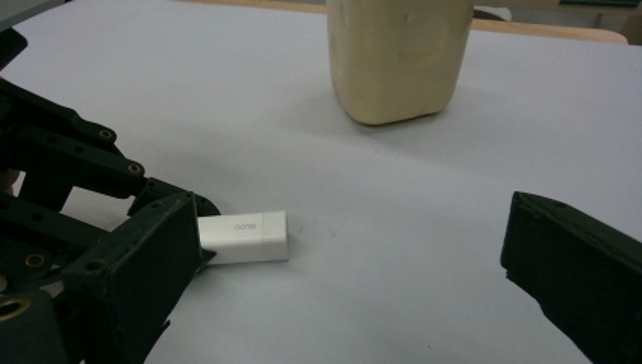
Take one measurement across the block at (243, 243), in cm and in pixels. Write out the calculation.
Actual size ≈ 2.3 cm
Edge pixels: (241, 214), (245, 260)
Size in pixels = √((245 − 241)² + (260 − 214)²) = 46 px
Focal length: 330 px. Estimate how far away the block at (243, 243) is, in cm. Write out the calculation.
Depth = focal length × actual size ÷ size in pixels = 330 × 2.3 ÷ 46 = 16.5 cm
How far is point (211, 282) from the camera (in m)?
0.166
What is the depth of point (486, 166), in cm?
20.9
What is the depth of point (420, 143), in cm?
23.0
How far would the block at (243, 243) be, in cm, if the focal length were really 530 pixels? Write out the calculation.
Depth = focal length × actual size ÷ size in pixels = 530 × 2.3 ÷ 46 = 26.5 cm
